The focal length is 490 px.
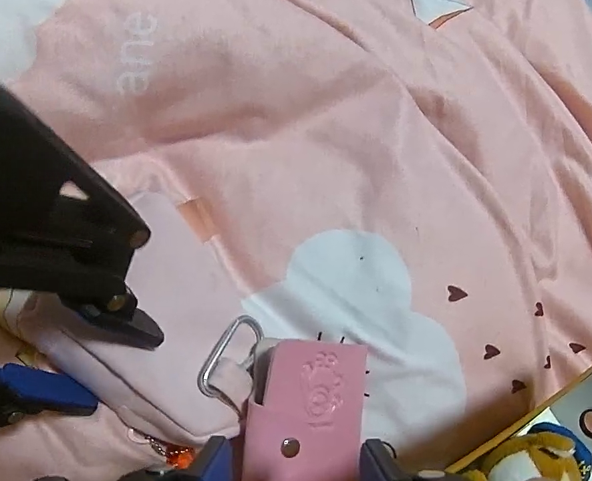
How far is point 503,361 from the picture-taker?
0.30m

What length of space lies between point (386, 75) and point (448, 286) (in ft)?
0.48

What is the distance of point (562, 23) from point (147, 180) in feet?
1.52

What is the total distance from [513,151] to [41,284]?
0.34m

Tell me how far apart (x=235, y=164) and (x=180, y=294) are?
10.0 centimetres

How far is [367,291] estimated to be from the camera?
28.6 centimetres

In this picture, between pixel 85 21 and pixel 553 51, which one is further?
pixel 553 51

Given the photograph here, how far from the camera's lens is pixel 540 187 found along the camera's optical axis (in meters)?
0.36

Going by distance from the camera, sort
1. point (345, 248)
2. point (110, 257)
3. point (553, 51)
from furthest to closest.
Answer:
point (553, 51), point (345, 248), point (110, 257)

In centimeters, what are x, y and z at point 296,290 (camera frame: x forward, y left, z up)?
(28.0, 0.0, -2.8)

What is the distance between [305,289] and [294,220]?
41 millimetres

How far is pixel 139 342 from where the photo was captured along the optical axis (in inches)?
7.99

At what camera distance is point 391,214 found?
301 mm

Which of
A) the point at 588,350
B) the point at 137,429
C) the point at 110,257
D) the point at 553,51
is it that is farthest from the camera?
the point at 553,51

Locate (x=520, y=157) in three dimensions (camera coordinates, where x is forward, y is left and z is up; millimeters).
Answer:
(357, -171, 69)

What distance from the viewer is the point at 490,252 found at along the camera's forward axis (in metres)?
0.32

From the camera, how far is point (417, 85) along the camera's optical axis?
33.3 centimetres

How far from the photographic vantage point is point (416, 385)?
0.905ft

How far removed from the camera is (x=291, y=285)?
0.921 ft

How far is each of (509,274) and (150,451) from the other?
251 mm

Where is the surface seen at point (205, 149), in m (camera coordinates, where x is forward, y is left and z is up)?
(0.300, 0.055, 0.056)

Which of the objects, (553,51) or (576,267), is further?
(553,51)

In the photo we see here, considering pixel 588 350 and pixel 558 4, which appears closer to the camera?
pixel 588 350
